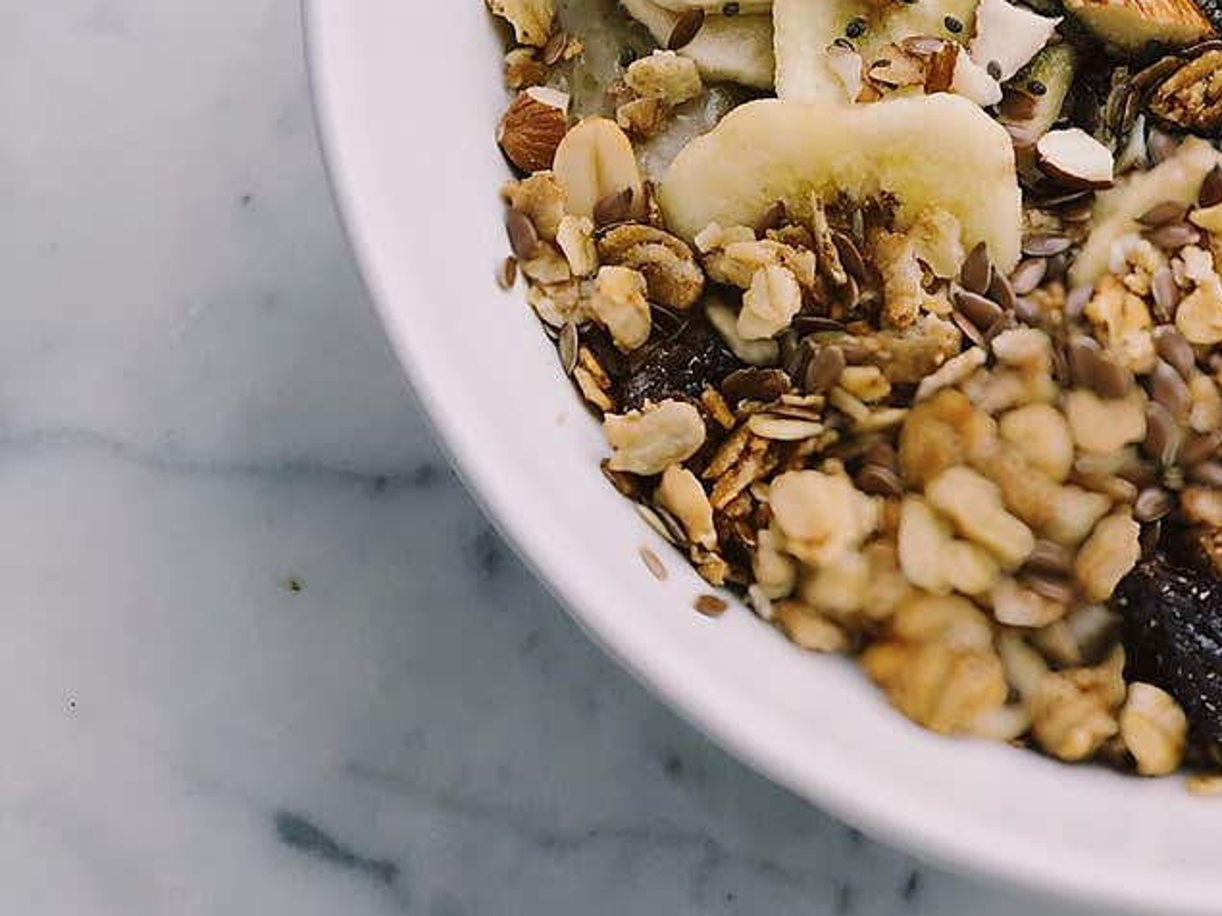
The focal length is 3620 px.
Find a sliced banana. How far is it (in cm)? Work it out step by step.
Location: (849, 166)
Opposite edges: (672, 160), (1013, 170)
Span in pixels = sqrt((1013 - 672)^2 + (170 - 160)^2) = 341 px
Real span: about 3.2 cm
Distance = focal length * real span / span in pixels = 3620 * 3.2 / 341 = 34.0 cm
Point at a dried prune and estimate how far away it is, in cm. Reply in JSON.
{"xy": [1217, 664], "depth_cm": 33.6}
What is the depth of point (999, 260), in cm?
34.2
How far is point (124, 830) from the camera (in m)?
0.387
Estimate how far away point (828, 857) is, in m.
0.384
